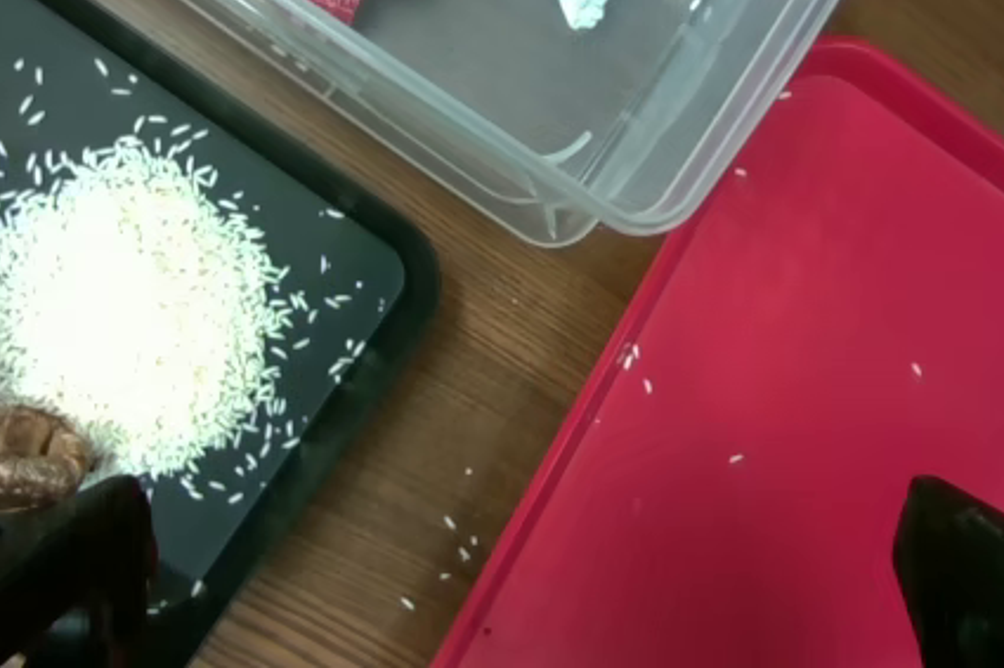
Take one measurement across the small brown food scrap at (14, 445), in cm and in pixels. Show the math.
Physical size ≈ 3.5 cm
Opposite edges: (14, 407), (14, 511)
Size in the image = 511 − 407 = 104 px
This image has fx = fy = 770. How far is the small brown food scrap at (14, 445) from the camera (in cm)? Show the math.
Depth = focal length × physical size ÷ size in the image = 770 × 3.5 ÷ 104 = 25.9 cm
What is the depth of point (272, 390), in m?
0.30
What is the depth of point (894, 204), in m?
0.35
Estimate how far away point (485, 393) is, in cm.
31.7
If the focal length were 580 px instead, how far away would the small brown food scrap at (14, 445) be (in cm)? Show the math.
Depth = focal length × physical size ÷ size in the image = 580 × 3.5 ÷ 104 = 19.5 cm
